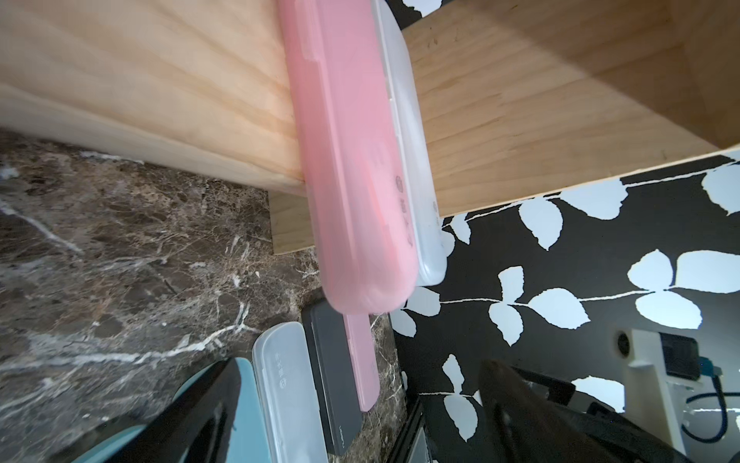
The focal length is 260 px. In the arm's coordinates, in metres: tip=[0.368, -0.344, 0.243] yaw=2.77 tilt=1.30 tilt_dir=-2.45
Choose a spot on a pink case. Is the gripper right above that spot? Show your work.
Pink case: at (353, 171)
Going straight down, the gripper lands at: (97, 379)
Offset right in the image ≈ -0.029 m (as if seen from straight overhead; perspective puts the point's pixel right of the landing spot)
Offset up in the image ≈ 0.063 m
Image right, in the arm's axes = (cos(yaw), sin(yaw)) = (cos(2.77), sin(2.77)) = (-0.932, 0.363)
Image up, in the arm's axes = (-sin(yaw), cos(yaw)) = (-0.363, -0.932)
Move = offset right × image right + offset up × image up = -0.029 × (-0.932, 0.363) + 0.063 × (-0.363, -0.932) = (0.004, -0.069) m
New position = tip + move = (0.368, -0.344) + (0.004, -0.069) = (0.372, -0.413) m
Distance to move = √(0.004² + (-0.069)²) = 0.069 m
Lined up (within 0.02 m)? 0.069 ≥ 0.02, so no
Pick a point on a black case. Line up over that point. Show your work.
Black case: at (322, 319)
Going straight down, the gripper lands at: (97, 379)
Offset right in the image ≈ 0.224 m
Offset up in the image ≈ 0.078 m
Image right, in the arm's axes = (cos(yaw), sin(yaw)) = (cos(2.77), sin(2.77)) = (-0.932, 0.363)
Image up, in the arm's axes = (-sin(yaw), cos(yaw)) = (-0.363, -0.932)
Move = offset right × image right + offset up × image up = 0.224 × (-0.932, 0.363) + 0.078 × (-0.363, -0.932) = (-0.237, 0.009) m
New position = tip + move = (0.368, -0.344) + (-0.237, 0.009) = (0.131, -0.335) m
Distance to move = √((-0.237)² + 0.009²) = 0.237 m
Lined up already (within 0.02 m)? 0.237 ≥ 0.02, so no
